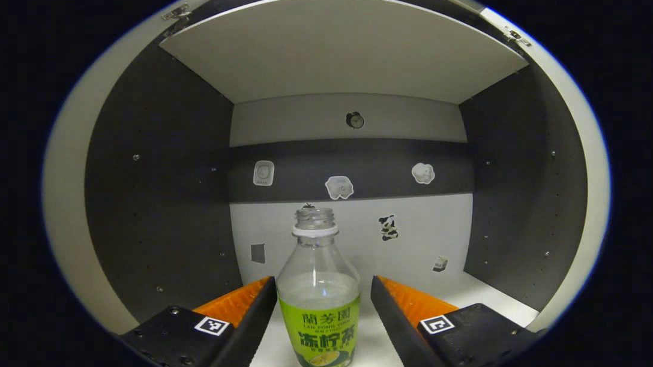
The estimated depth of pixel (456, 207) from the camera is 29.8 cm.
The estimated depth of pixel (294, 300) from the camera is 10.7 cm.
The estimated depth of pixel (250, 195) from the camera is 30.8 cm.
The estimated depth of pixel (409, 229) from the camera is 29.9 cm.
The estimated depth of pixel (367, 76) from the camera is 26.2 cm.
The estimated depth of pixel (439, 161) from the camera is 30.4 cm.
